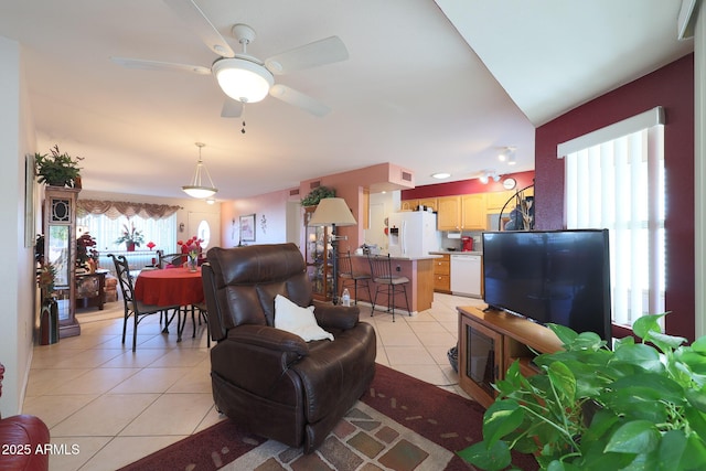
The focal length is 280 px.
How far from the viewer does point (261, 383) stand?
1.51 metres

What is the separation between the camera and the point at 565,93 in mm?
1808

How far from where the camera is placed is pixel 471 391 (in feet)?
6.66

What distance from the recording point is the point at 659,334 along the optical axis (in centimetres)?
51

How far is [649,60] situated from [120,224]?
993cm

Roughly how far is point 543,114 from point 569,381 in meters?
2.35

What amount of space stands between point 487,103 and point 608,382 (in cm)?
261

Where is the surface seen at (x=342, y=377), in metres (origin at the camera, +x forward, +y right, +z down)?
(1.62, -0.06, 0.83)

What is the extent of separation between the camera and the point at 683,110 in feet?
4.48

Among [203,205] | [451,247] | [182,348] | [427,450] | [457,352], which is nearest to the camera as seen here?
[427,450]

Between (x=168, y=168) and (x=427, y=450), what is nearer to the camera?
(x=427, y=450)

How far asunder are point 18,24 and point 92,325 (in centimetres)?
345

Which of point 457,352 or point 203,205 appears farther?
point 203,205

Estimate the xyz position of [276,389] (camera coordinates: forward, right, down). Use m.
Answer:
(1.46, -0.40, 0.81)

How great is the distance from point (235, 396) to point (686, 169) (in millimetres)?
2623

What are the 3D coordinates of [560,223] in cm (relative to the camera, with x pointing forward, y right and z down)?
(217, 162, -9)

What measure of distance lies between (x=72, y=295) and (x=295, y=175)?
143 inches

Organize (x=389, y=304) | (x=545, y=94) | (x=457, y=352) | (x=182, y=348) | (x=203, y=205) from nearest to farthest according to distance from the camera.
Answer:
(x=545, y=94), (x=457, y=352), (x=182, y=348), (x=389, y=304), (x=203, y=205)

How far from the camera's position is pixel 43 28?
1654 millimetres

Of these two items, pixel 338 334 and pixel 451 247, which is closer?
pixel 338 334

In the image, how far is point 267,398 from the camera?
149 centimetres

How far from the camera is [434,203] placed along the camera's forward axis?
638 cm

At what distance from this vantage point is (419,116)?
2795 millimetres
